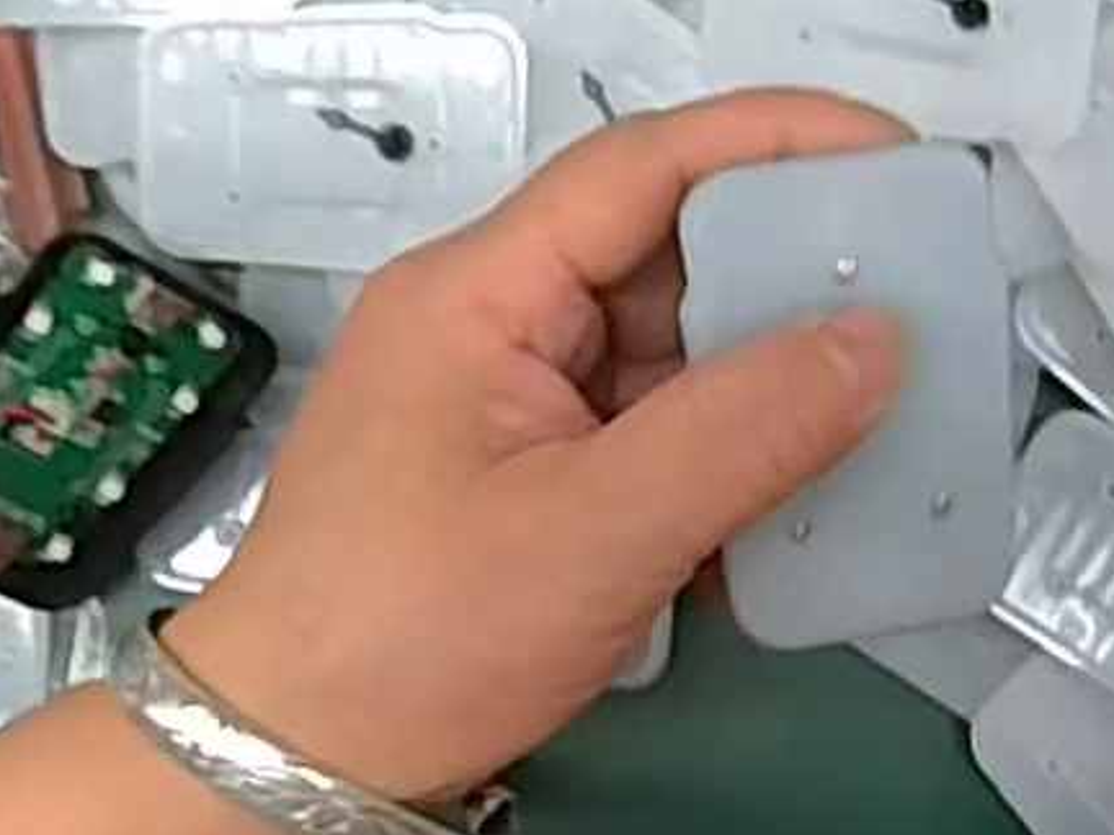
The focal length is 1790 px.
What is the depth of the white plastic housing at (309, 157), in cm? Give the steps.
Edge pixels: (134, 140), (527, 140)
Actual span ≈ 7.0 cm
Span in the image = 527 − 134 = 393 px
Depth = focal length × actual span / span in the image = 1790 × 7.0 / 393 = 31.9 cm
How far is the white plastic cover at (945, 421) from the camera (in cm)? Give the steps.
Edge pixels: (850, 154), (850, 644)
Actual span ≈ 7.0 cm
Span in the image = 644 − 154 = 490 px
Depth = focal length × actual span / span in the image = 1790 × 7.0 / 490 = 25.6 cm
